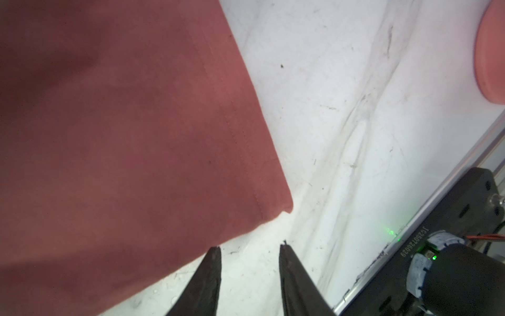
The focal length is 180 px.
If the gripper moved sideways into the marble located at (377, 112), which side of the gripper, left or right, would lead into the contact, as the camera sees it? right
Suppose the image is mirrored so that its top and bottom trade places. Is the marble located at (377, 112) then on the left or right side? right
